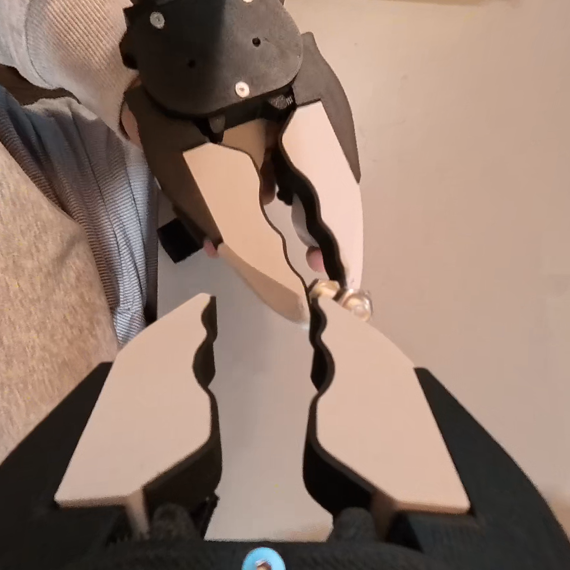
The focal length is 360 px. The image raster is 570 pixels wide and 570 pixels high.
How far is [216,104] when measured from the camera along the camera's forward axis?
0.16 m

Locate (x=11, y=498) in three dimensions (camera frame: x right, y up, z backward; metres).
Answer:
(-0.047, -0.037, -0.056)

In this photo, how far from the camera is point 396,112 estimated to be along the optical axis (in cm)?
32.7

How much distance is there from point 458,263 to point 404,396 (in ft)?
0.86

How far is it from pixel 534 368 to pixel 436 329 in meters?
0.10

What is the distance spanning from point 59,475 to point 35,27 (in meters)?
0.25

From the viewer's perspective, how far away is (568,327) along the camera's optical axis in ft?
1.07

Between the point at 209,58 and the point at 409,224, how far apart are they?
207mm

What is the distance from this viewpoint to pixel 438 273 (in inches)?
12.23

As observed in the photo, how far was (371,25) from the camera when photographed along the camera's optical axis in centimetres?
33.6

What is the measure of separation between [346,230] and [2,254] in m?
0.22

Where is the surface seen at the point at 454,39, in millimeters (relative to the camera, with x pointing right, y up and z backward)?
(145, 210, -350)

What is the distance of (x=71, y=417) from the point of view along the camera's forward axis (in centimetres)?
7.3

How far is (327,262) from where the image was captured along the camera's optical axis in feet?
0.58

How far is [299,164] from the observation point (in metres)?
0.17

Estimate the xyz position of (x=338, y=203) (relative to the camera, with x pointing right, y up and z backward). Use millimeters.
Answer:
(24, 36, -172)

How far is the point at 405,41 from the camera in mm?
340
